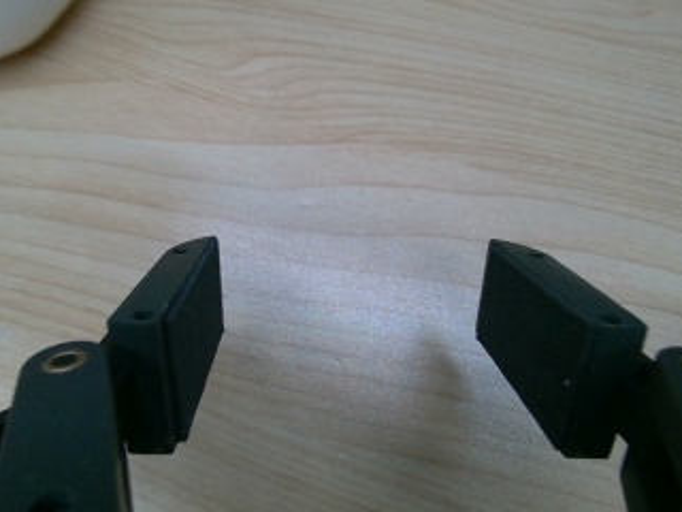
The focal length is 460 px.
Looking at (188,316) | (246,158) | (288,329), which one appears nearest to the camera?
(188,316)

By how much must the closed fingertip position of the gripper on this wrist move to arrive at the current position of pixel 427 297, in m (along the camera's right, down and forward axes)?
(0.021, 0.005, 0.011)

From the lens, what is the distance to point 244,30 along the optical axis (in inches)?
6.33

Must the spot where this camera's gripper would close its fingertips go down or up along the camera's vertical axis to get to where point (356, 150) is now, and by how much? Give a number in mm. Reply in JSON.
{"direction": "up", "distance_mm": 39}

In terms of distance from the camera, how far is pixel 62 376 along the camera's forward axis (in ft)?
0.194

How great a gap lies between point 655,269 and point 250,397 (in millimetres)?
116

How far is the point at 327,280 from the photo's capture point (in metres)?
0.123

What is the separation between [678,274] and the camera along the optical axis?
0.135 meters

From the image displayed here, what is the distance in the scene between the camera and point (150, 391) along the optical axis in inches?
2.60

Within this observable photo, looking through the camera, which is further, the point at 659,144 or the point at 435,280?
the point at 659,144

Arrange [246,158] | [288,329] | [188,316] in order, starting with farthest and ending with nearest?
[246,158] > [288,329] > [188,316]

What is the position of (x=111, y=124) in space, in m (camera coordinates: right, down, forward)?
(-0.071, -0.041, 0.139)

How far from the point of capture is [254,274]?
12.2cm

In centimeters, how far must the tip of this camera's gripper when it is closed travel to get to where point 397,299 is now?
1.7

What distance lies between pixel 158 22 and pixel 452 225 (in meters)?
0.124

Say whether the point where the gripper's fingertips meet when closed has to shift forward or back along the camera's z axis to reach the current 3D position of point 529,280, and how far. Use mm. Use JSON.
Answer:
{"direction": "back", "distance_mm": 30}

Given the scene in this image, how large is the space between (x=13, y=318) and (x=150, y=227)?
0.040 meters

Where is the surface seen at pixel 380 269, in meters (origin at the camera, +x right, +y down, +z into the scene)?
(0.010, 0.004, 0.126)

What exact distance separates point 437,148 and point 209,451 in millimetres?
107

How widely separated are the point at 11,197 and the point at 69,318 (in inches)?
1.70

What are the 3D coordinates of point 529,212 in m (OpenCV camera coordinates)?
(0.055, -0.013, 0.139)

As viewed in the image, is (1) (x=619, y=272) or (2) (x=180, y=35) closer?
(1) (x=619, y=272)

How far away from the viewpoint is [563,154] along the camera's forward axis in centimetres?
14.9

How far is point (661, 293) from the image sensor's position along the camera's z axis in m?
0.131

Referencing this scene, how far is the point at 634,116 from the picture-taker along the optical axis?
6.26 inches
